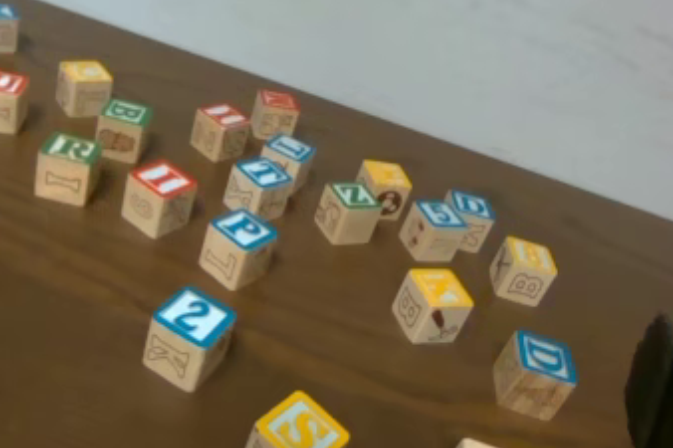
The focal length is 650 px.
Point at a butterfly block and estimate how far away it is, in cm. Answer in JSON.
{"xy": [431, 303], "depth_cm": 35.3}
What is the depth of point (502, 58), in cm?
57.1
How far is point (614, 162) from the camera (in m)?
0.596
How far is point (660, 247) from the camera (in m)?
0.564
